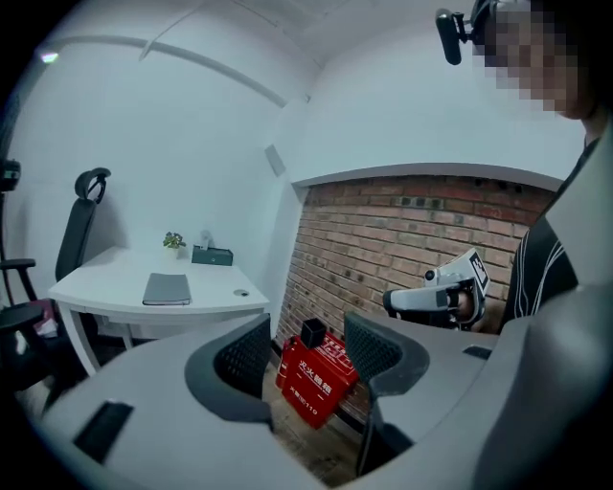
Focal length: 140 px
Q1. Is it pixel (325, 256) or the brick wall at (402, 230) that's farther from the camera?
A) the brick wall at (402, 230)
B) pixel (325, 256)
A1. B) pixel (325, 256)

